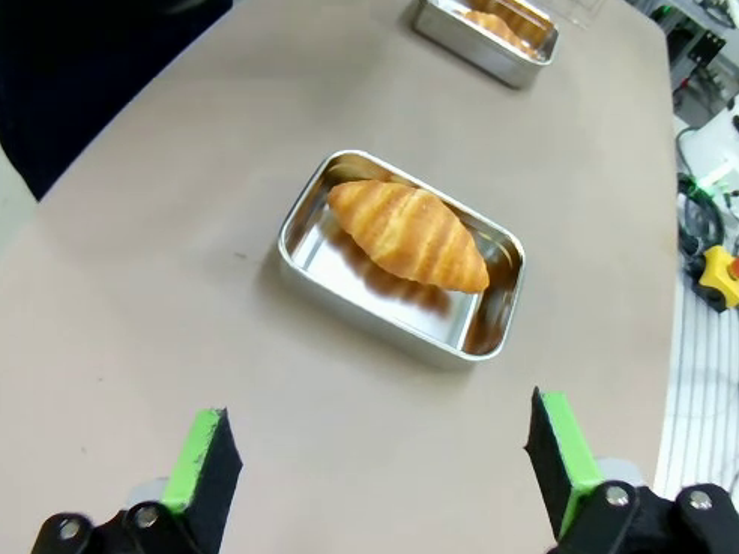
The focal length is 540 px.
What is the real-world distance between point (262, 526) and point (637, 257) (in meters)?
0.48

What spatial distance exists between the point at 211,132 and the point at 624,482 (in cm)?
45.3

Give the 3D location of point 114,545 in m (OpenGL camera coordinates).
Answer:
(-0.050, -0.054, -0.091)

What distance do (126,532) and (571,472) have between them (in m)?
0.09

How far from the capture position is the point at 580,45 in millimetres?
748

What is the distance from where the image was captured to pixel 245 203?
1.463 feet

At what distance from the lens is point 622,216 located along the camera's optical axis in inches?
23.34

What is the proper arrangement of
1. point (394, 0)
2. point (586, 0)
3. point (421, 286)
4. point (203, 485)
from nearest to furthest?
point (203, 485) → point (421, 286) → point (394, 0) → point (586, 0)

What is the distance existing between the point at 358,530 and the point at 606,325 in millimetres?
317

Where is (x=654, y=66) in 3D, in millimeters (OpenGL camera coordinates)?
(499, 363, -814)

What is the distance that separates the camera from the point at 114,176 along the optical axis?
1.372 ft

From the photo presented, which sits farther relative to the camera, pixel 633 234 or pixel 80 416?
pixel 633 234

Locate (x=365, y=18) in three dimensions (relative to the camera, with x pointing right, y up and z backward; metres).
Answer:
(-0.005, 0.313, -0.611)

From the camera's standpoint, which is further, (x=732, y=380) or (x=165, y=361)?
(x=732, y=380)

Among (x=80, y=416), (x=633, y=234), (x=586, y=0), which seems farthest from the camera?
(x=586, y=0)

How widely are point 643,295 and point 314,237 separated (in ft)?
1.19

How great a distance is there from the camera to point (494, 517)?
38.9 cm

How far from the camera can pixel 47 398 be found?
1.074 feet

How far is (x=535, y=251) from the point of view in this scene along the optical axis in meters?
0.52

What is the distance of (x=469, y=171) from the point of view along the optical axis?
1.780 ft

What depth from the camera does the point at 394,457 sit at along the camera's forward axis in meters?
0.39

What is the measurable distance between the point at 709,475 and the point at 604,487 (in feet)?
2.39

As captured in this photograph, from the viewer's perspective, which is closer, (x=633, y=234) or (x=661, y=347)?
(x=661, y=347)
